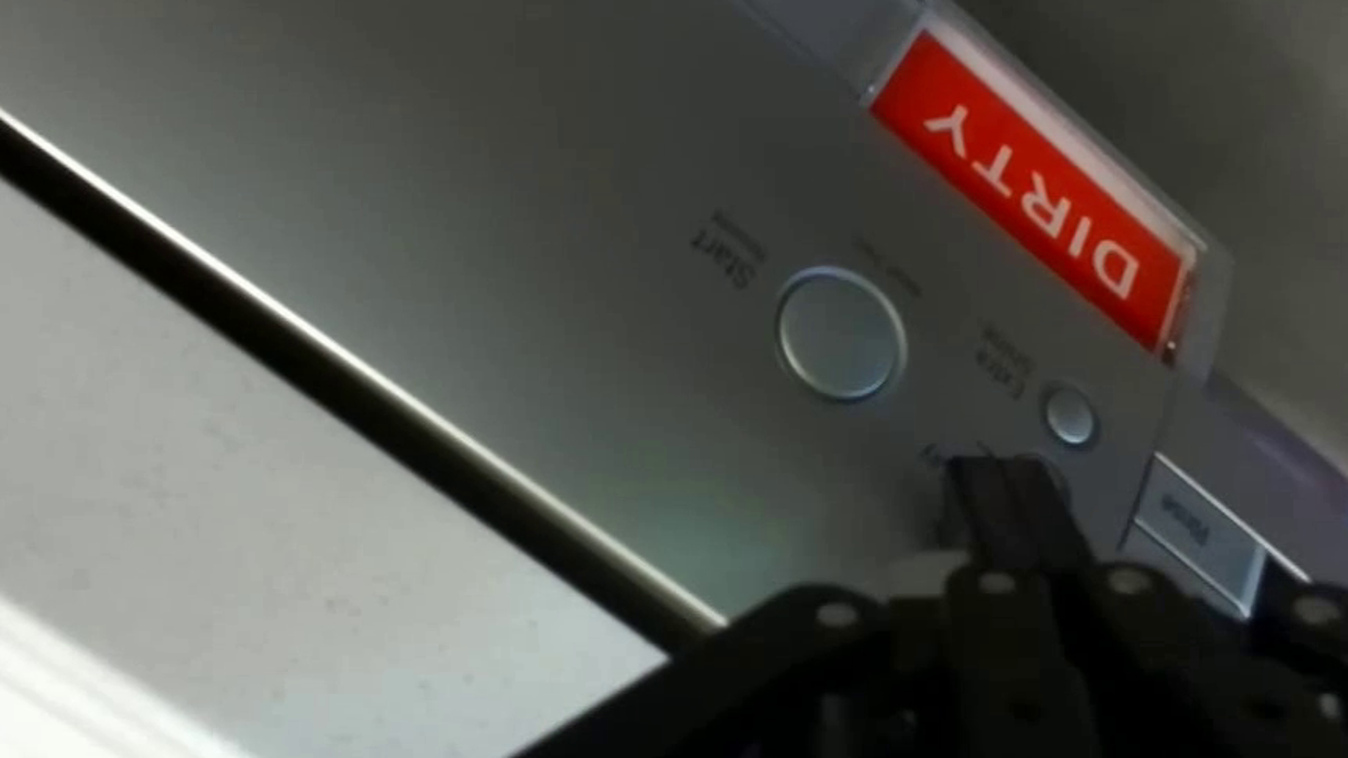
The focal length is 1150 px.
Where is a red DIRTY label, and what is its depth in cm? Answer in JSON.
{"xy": [938, 104], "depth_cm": 22.4}
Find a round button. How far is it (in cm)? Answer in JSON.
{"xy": [833, 320], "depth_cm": 18.0}
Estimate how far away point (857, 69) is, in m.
0.214
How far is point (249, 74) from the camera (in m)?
0.154
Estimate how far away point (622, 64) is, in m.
0.181
